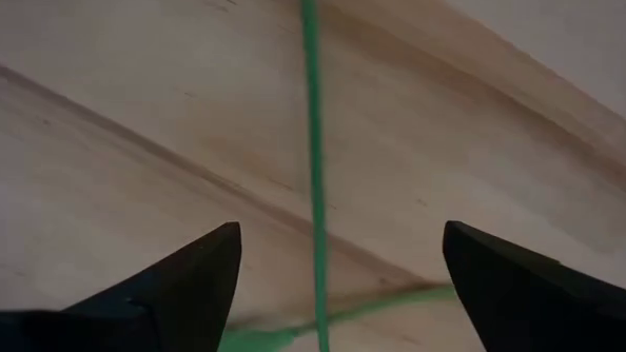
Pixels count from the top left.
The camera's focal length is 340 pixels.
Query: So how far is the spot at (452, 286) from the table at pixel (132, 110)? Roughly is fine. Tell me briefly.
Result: Estimated: 15 cm.
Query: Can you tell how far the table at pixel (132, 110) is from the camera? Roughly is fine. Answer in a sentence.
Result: The table at pixel (132, 110) sits about 12 cm away.
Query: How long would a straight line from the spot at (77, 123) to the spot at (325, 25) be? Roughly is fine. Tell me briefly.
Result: 10 cm
